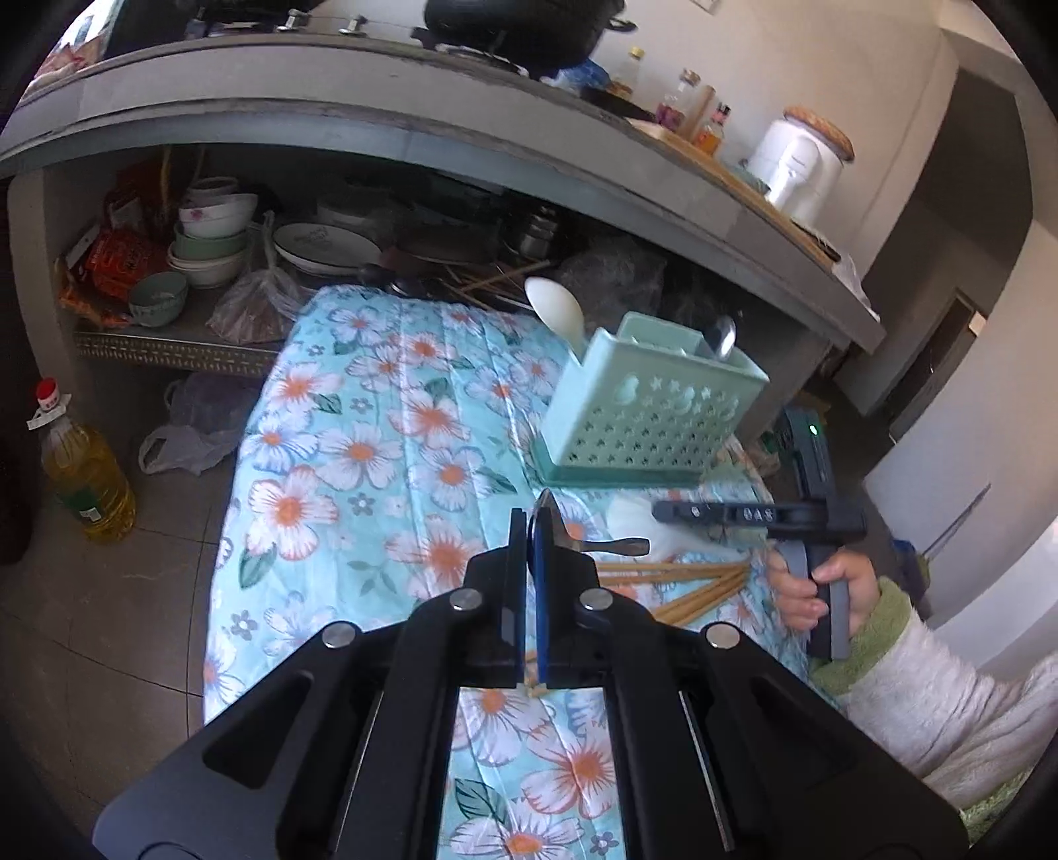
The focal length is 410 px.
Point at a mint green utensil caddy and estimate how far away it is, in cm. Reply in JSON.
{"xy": [645, 413], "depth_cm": 31.3}
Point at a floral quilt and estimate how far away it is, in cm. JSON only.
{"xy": [387, 464], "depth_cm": 27.7}
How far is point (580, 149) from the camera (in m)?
0.322
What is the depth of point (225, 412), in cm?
69.3
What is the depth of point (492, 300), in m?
0.608
